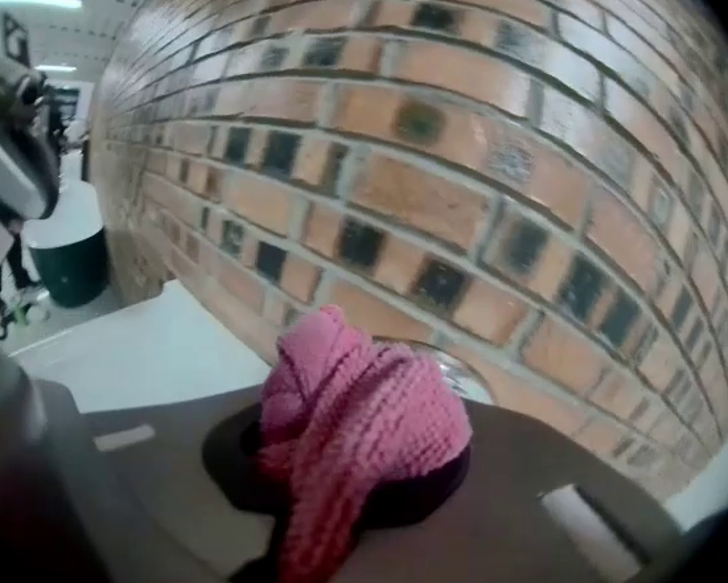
Input: I'd like the distance from the camera to the surface at (x=415, y=241). Give it in cm. Just the number.
Output: 16.5
Input: I'd like the distance from the camera to the surface at (x=238, y=230). Give it in cm. Just the number.
Output: 22.3
Input: I'd like the distance from the camera to the surface at (x=200, y=364). Give it in cm. Just the number.
Output: 24.6
Input: I'd like the distance from the camera to the surface at (x=434, y=283). Give it in cm. Just the number.
Output: 17.1
Input: I'd like the distance from the camera to the surface at (x=184, y=368). Give it in cm. Just the number.
Output: 23.1
Input: I'd like the distance from the camera to the surface at (x=420, y=188). Give it in cm. Just the number.
Output: 14.9
